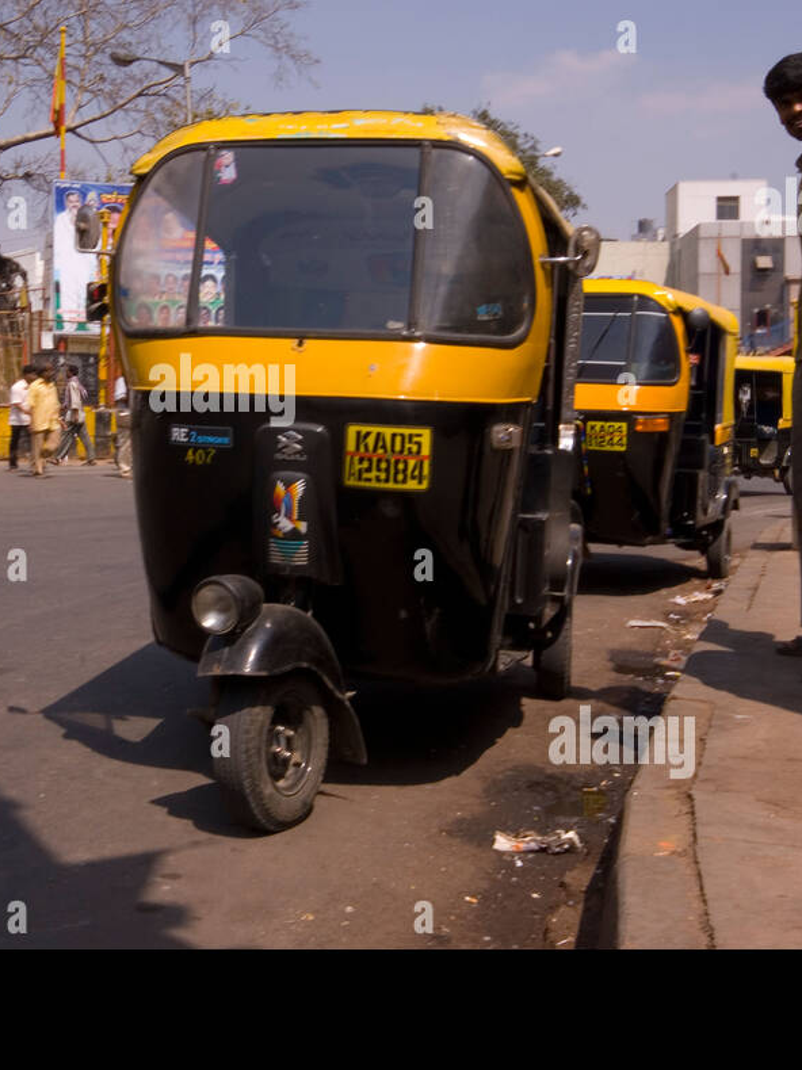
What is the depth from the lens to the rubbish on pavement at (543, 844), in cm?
436.7
